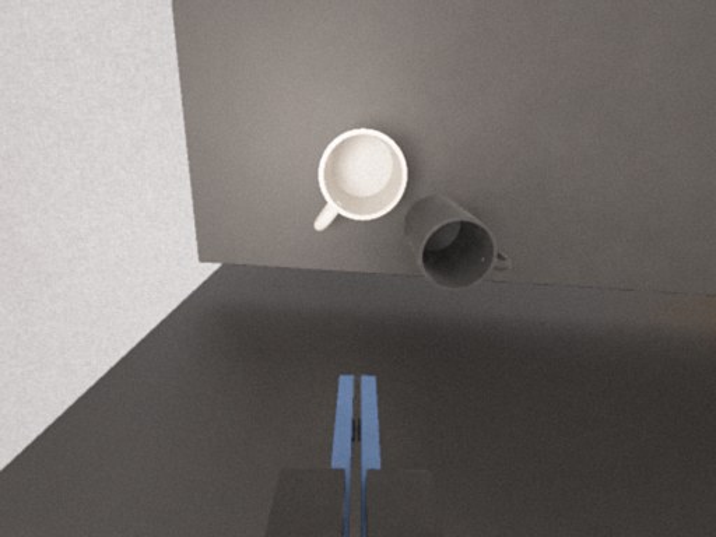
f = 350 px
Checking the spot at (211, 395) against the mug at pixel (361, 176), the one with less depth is the spot at (211, 395).
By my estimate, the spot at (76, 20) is 36.8 inches from the camera.
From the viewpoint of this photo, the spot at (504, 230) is 16.5 inches away.
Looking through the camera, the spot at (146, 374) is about 11.7 inches away.
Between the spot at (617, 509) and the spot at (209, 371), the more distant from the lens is the spot at (209, 371).
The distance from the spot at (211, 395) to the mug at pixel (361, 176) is 10.4 inches.
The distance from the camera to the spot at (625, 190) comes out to 15.8 inches.
